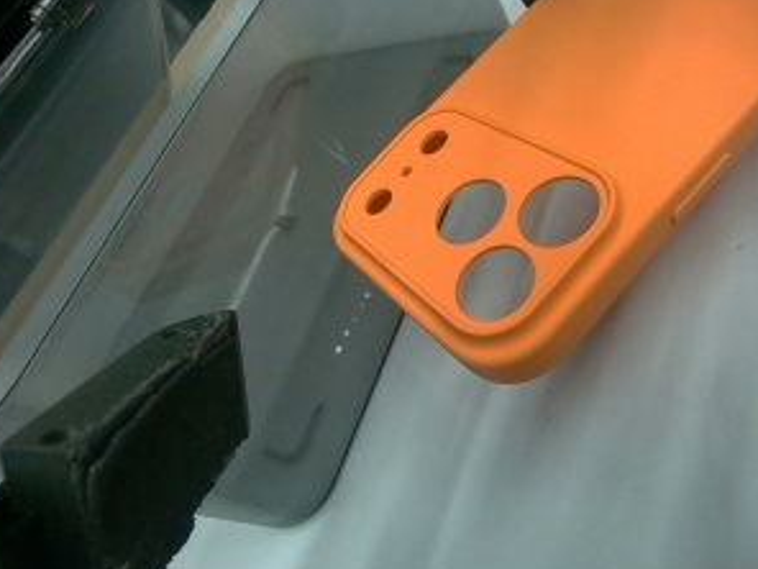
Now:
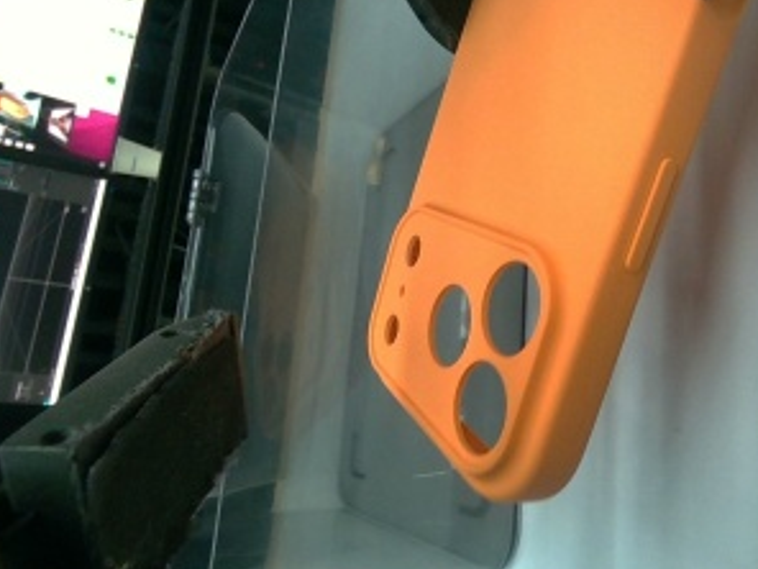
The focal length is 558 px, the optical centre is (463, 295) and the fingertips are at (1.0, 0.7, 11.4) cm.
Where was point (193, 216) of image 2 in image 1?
[41, 15]
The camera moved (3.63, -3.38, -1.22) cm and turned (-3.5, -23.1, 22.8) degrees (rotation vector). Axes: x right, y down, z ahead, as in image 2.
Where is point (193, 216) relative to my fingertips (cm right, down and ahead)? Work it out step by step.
In image 1: (41, 15)
Lens distortion: small
Without the rotation = (41, 15) rotated by (3.5, 23.1, -22.8) degrees = (252, 148)
Disparity in y = 148 - 216 = -68 px
Pixels from centre = 148 - 295 = -147 px
Depth = (focal length · move down - pixels from centre · move ahead) / disparity = (558 · (-3.38) - (-147) · (-1.22)) / (-68) = (-1886.04 - 179.34) / (-68) = -2065.38 / (-68) = 30.4 cm
Right of the camera = (x - centre x) · depth / focal length = (193 - 463) · 30.4 / 558 = -14.7 cm
Down from the camera = (y - centre y) · depth / focal length = (216 - 295) · 30.4 / 558 = -4.3 cm
Offset = (right, down, depth) - fingertips = (-14.7, -4.3, 30.4) - (1.0, 0.7, 11.4) = (-15.7, -5.0, 19.0) cm
Between the fingers? no
